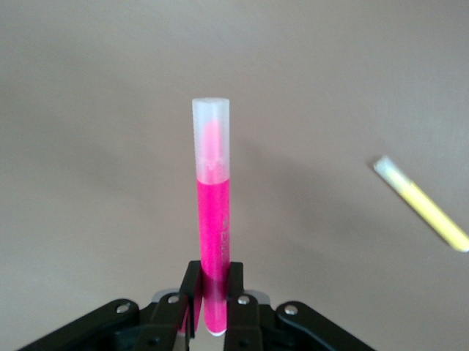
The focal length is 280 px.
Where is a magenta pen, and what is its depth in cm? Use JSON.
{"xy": [212, 234], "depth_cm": 13.6}
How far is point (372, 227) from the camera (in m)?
0.291
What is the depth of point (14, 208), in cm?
30.8
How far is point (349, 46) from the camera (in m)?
0.241
